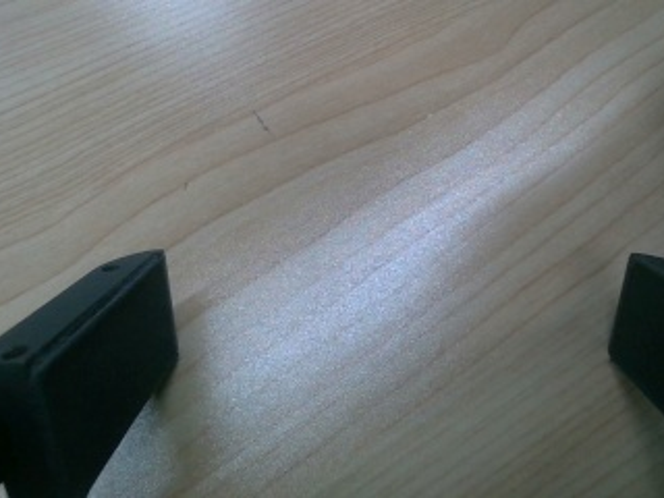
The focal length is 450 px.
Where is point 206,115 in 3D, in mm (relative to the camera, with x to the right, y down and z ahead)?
(-36, -39, 132)

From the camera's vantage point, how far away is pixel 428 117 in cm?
12.8

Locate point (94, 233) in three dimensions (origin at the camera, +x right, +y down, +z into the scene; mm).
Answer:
(-60, -4, 117)

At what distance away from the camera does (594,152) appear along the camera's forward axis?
0.394ft

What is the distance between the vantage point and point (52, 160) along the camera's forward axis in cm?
12.7

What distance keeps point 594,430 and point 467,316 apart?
0.113 feet

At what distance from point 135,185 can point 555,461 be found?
4.71 inches

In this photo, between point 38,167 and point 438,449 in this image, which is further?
point 38,167

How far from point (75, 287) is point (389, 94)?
0.097 meters

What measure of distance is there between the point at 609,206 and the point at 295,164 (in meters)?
0.083

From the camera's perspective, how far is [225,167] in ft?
0.406

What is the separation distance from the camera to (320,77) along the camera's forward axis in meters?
0.136

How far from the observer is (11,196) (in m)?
0.123

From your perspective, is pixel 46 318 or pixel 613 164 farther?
pixel 613 164

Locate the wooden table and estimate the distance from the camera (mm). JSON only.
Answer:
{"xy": [347, 156], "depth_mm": 123}

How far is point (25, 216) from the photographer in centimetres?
12.0

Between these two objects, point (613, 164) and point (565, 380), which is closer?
point (565, 380)

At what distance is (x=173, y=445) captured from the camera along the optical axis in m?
0.095
